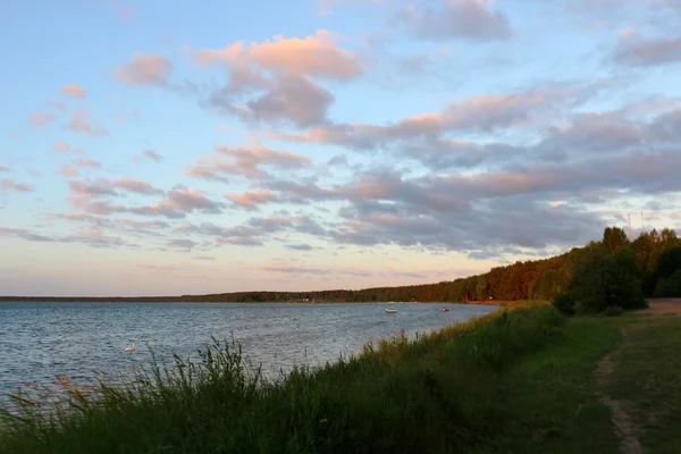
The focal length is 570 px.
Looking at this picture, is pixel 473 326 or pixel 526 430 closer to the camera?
pixel 526 430

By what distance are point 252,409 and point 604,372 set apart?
35.7 ft

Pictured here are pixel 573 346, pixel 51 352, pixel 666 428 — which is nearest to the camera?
pixel 666 428

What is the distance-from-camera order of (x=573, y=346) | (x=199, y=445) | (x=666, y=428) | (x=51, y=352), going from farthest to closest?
(x=51, y=352) → (x=573, y=346) → (x=666, y=428) → (x=199, y=445)

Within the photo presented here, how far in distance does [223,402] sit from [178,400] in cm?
55

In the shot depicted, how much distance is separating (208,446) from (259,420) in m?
0.74

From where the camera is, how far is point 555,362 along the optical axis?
50.8 ft

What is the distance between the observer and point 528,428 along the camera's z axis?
30.3 feet

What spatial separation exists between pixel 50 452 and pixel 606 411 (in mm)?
8981

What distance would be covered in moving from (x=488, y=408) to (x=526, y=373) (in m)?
4.40

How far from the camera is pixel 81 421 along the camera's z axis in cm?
666

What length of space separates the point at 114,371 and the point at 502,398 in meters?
14.8

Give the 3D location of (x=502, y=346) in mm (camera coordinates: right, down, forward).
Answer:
(4754, 3519, 16625)

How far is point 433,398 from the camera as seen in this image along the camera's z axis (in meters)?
9.16

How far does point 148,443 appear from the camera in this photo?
5.67 meters

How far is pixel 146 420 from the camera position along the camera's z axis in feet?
21.1

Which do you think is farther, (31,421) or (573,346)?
(573,346)

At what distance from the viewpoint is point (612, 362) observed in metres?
16.0

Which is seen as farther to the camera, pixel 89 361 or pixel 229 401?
pixel 89 361

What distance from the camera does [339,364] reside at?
1233 cm

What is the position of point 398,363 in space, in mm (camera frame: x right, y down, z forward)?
(1317, 3081, 12742)

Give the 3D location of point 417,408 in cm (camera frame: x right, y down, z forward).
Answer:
(115, 272, 848)

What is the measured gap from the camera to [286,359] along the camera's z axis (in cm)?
2464
